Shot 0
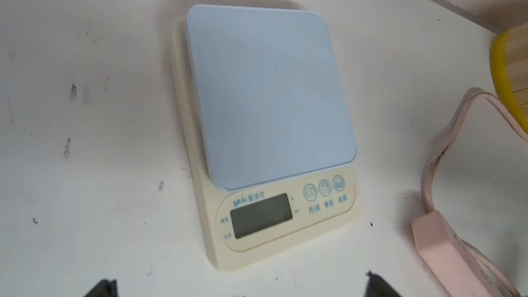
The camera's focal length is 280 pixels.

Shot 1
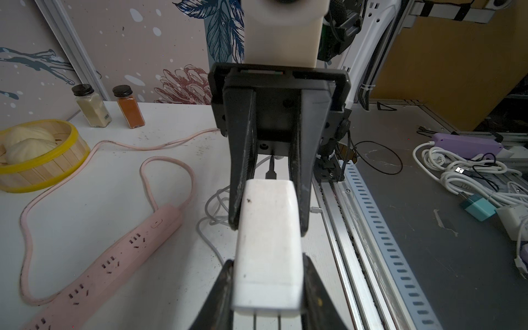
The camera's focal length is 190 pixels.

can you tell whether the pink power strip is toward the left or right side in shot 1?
left
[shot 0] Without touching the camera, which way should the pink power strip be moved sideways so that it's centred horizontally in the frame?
left
